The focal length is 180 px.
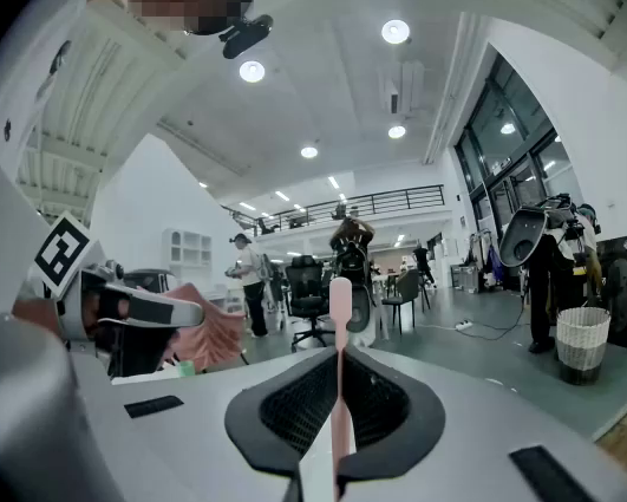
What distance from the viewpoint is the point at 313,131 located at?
527.2 centimetres

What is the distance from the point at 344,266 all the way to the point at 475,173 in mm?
4923

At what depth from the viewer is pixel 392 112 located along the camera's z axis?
139.29 inches

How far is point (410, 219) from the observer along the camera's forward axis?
525.3 centimetres

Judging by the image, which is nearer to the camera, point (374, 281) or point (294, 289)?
point (374, 281)

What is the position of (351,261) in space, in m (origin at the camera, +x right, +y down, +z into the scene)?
(0.368, 0.103, 1.707)

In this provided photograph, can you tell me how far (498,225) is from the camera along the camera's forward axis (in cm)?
272.1

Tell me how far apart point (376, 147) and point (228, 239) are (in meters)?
5.593

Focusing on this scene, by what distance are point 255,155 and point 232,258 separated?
13.755 ft

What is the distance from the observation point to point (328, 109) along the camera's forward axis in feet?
14.493

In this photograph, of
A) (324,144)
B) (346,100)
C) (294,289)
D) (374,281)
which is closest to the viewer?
(374,281)

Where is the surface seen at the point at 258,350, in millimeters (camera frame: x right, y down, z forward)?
(-710, 1201, 1997)

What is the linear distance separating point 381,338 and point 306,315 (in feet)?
3.102

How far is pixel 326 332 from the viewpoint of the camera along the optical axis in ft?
6.901

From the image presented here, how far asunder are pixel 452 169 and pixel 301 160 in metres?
5.235

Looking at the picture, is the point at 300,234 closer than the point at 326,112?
No

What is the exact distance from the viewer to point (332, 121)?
4844 millimetres

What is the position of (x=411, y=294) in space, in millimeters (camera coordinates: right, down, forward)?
(1188, 533, 1927)

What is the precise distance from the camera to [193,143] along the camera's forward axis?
5045mm

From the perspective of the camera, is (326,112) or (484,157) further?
(326,112)

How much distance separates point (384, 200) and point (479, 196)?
3.063 meters

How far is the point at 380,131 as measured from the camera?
4957 millimetres

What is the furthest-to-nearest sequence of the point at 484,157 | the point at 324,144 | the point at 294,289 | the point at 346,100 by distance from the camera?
1. the point at 324,144
2. the point at 346,100
3. the point at 484,157
4. the point at 294,289
